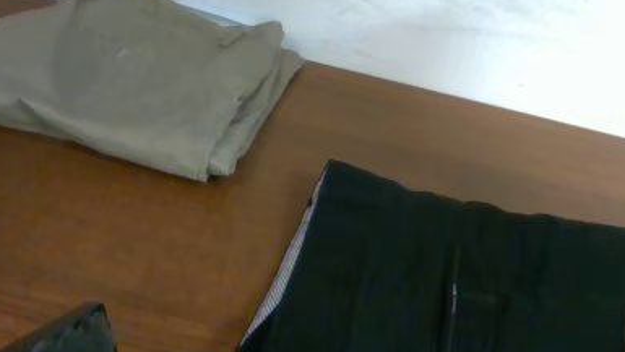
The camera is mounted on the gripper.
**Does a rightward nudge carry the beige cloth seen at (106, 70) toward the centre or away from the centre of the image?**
toward the centre

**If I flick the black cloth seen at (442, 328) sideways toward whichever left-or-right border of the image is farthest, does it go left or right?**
left

